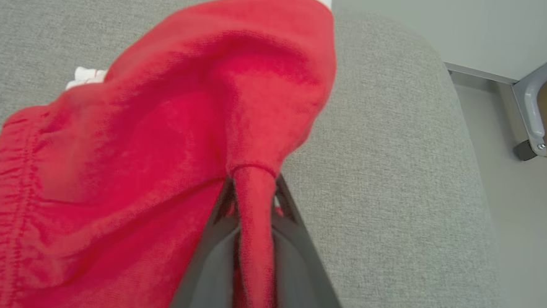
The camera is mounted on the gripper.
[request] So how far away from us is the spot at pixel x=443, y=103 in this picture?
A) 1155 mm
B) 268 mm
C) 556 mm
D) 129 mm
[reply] B)
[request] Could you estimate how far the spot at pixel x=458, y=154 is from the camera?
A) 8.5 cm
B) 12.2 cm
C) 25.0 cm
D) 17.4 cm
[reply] C)
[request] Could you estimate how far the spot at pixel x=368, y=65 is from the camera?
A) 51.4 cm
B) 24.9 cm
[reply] B)
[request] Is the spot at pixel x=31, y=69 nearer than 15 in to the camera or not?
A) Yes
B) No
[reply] A)
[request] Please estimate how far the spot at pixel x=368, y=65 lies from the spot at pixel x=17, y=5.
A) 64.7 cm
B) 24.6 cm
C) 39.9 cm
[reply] B)
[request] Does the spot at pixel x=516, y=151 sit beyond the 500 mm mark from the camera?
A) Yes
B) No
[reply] A)
